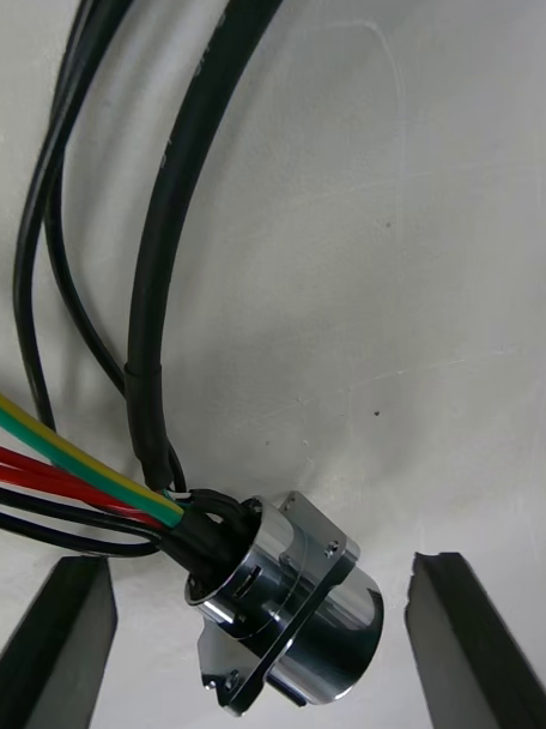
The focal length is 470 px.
[request] what depth is the socket at column 295, row 612 at
(Unit: inches) Just the number.
[reply] 3.0
[request] Estimate the camera's range to the spot at pixel column 278, row 579. (Unit: inches) Just the number.
[reply] 3.0
[request] Give me the depth of the spot at pixel column 328, row 287. (Unit: inches) Just the number.
[reply] 3.1
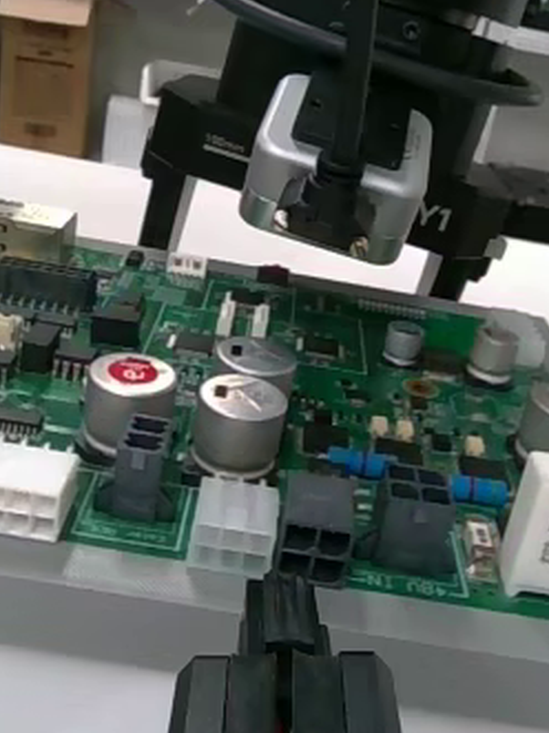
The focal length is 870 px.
[request] what depth is the black connector at column 317, row 554 at
(Unit: inches) Just the number.
[reply] 5.9
[request] Estimate the camera's range to the green circuit board at column 52, row 359. (Unit: inches) Just the number.
[reply] 8.3
[request] Give me the depth of the spot at pixel column 499, row 195. (Unit: inches) Just the number.
[reply] 10.1
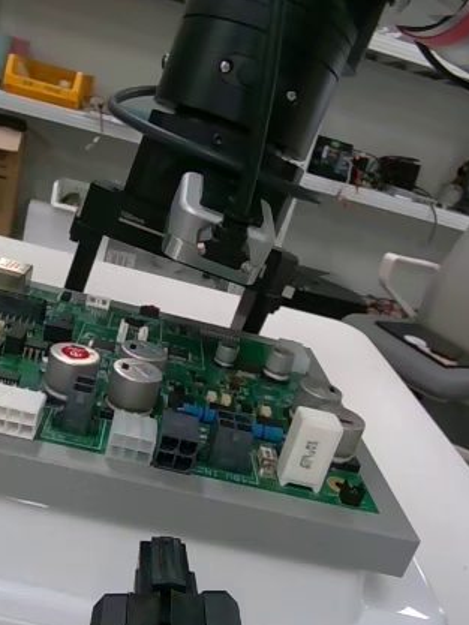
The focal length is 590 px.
[request] what depth is the black plug at column 164, row 561 at
(Unit: inches) Just the number.
[reply] 4.5
[request] Estimate the camera's range to the spot at pixel column 454, row 219. (Unit: inches) Just the number.
[reply] 103.8
[request] Give me the depth of the spot at pixel column 92, row 242. (Unit: inches) Just the number.
[reply] 11.8
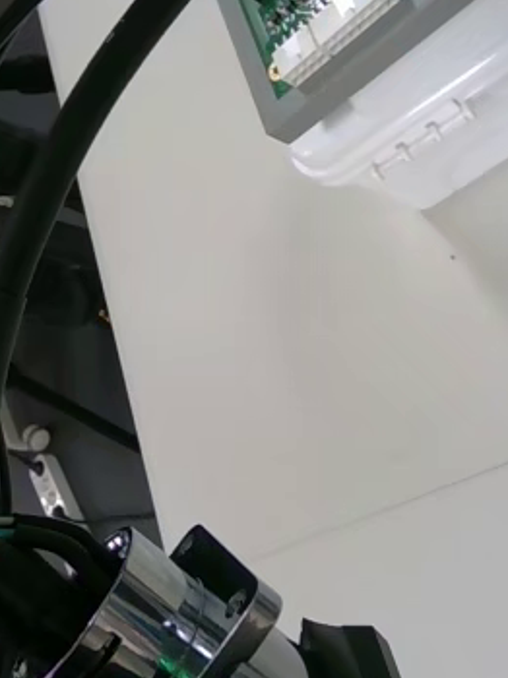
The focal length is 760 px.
[request] what depth is the spot at pixel column 194, row 407 at
(Unit: inches) Just the number.
[reply] 20.3
[request] Estimate the camera's range to the spot at pixel column 470, row 512. (Unit: inches) Just the number.
[reply] 15.3
[request] Give me the depth of the spot at pixel column 107, row 181. (Unit: inches) Just the number.
[reply] 23.9
